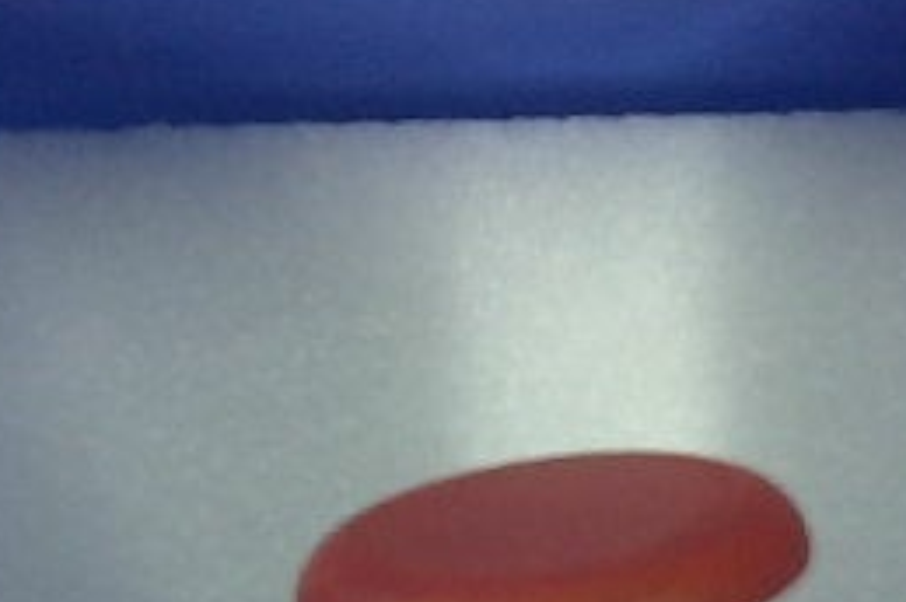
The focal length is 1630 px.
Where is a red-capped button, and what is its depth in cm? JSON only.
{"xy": [543, 589], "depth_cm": 12.3}
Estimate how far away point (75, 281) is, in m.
0.192
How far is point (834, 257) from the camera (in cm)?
18.6
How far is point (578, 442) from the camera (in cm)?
19.2
